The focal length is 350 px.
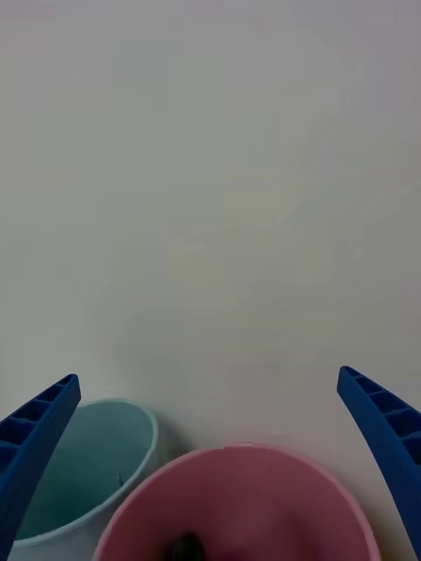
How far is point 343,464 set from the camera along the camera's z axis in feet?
0.808

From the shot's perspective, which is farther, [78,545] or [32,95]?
[32,95]

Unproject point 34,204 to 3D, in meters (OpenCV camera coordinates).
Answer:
(-0.185, -0.084, 0.367)

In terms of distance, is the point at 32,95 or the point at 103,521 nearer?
the point at 103,521

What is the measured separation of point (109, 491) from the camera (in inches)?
14.51

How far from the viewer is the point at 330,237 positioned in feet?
0.671

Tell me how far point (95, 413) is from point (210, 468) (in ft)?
0.523

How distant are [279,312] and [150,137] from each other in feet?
0.523

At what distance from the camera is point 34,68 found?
30.6 cm

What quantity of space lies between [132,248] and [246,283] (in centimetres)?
11.3

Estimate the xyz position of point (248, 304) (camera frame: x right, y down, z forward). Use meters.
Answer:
(0.030, 0.016, 0.251)

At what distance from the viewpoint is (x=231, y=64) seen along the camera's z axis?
20.8cm

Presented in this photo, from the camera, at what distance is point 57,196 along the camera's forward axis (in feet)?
1.120

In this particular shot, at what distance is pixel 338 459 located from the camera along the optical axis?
0.247 m

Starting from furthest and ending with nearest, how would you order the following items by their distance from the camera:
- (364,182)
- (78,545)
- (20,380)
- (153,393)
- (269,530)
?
(20,380) → (153,393) → (269,530) → (78,545) → (364,182)

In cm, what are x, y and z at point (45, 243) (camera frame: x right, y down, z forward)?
(-17.8, -4.4, 37.7)

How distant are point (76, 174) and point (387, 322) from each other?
0.922ft

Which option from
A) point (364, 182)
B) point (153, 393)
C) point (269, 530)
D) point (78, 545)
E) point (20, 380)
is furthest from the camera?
point (20, 380)

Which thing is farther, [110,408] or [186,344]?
[110,408]

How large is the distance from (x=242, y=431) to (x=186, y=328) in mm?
101

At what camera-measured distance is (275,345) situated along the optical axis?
0.248 metres

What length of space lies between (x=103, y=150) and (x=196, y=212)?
0.344ft

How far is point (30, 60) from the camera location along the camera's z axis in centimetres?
30.6
